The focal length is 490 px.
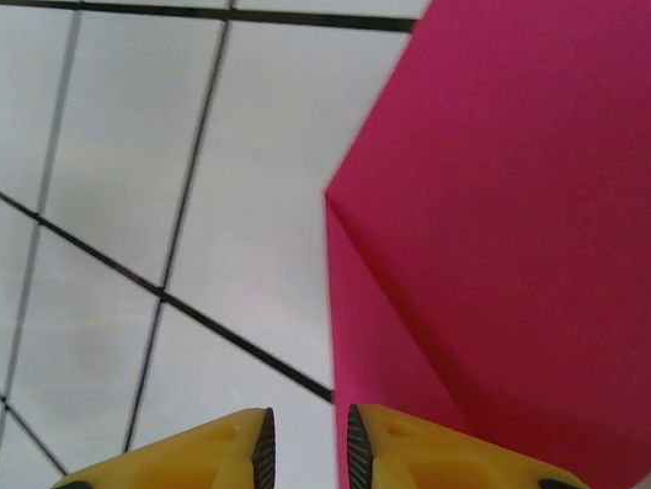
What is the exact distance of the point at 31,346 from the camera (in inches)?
9.04

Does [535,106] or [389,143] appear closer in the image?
[535,106]

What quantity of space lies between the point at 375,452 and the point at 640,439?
55mm

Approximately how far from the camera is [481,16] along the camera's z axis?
0.113 metres

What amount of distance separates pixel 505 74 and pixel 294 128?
6.0cm

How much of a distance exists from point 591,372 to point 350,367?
0.057 metres

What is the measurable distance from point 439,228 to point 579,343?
3.8cm

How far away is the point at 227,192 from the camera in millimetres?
159

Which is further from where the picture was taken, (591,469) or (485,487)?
(591,469)

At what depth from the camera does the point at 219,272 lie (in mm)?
160

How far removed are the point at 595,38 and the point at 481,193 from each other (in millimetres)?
37

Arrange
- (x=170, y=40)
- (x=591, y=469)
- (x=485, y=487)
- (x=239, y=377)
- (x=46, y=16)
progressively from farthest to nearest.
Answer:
(x=46, y=16)
(x=170, y=40)
(x=239, y=377)
(x=591, y=469)
(x=485, y=487)

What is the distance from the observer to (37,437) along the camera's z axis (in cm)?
22.4

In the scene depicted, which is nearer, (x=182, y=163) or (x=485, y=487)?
(x=485, y=487)

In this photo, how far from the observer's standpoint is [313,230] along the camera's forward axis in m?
0.140

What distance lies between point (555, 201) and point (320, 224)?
0.061 meters

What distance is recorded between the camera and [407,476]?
0.215 ft

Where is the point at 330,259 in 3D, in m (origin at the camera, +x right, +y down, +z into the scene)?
(0.001, 0.004, 0.135)

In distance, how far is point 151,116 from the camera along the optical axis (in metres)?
0.182

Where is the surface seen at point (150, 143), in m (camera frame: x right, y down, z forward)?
(-0.067, -0.038, 0.182)

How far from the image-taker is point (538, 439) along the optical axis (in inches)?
3.99

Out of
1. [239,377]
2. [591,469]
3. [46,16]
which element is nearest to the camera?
[591,469]

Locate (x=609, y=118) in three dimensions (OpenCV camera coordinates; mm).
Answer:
(55, -24, 96)
